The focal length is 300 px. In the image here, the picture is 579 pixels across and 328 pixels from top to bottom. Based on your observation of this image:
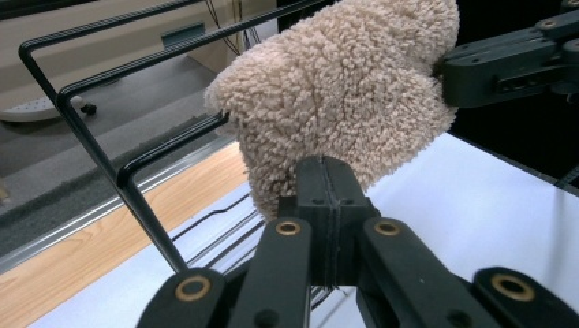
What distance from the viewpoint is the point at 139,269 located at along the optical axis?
1.082 feet

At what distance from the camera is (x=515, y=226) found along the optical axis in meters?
0.375

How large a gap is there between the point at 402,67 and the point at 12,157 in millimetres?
1728

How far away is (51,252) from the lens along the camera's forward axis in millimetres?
363

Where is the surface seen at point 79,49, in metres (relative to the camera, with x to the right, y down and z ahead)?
(-0.772, -0.420, 1.080)

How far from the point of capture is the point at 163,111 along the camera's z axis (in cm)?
155.0

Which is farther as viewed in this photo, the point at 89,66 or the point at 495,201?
the point at 89,66

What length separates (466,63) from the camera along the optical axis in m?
0.137

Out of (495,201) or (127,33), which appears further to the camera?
(127,33)

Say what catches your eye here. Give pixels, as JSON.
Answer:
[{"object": "towel", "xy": [342, 96]}]

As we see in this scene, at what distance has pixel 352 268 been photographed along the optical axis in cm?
8.2

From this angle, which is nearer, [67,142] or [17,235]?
[17,235]

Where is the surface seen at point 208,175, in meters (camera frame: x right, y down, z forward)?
(-0.125, 0.017, 0.454)

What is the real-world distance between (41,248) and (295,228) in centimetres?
130.4

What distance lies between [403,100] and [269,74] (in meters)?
0.077

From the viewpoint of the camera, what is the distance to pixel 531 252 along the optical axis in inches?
13.77

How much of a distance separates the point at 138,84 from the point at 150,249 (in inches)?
65.05

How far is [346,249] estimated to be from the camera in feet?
0.265
